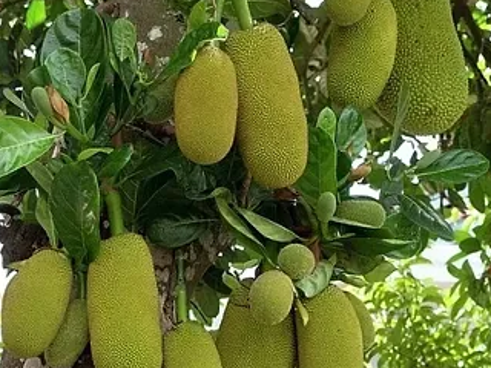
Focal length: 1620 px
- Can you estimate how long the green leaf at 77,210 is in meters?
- It measures roughly 0.16 meters.
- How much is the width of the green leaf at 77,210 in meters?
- Somewhere near 0.08 meters.
